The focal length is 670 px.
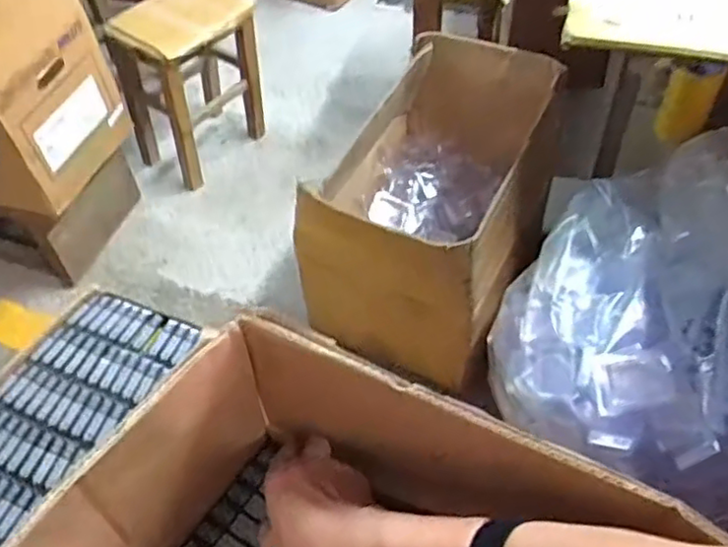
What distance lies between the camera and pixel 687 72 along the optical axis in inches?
70.42

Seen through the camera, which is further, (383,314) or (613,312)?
(383,314)

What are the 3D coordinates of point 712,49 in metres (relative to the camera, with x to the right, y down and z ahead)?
(0.618, -0.397, 1.165)

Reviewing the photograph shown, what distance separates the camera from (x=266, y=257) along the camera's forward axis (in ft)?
5.988

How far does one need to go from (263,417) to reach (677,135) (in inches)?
80.45

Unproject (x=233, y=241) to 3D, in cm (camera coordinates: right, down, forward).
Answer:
(-36.7, -9.0, 189.1)

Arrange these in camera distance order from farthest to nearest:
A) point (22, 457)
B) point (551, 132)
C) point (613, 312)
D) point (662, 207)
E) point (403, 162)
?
point (403, 162)
point (551, 132)
point (662, 207)
point (613, 312)
point (22, 457)

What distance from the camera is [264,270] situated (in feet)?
5.874

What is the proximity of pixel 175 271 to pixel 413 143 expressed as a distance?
0.734 metres

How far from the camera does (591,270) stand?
1.255 meters

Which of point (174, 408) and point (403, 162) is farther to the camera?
point (403, 162)

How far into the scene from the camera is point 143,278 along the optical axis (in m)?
1.817

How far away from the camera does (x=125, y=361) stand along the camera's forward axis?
1.024 meters

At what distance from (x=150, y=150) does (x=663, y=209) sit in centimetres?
147.3

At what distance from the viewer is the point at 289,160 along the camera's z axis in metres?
2.090

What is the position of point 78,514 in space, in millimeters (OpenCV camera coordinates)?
(-174, 147, 413)

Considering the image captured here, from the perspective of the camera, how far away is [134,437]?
0.429 metres

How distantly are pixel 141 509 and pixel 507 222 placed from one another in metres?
0.924

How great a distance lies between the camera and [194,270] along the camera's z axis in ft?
5.999

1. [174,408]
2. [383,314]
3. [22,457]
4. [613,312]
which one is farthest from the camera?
[383,314]

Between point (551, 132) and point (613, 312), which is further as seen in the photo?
point (551, 132)

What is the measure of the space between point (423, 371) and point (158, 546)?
102.7 cm

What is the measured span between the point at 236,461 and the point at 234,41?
61.50 inches
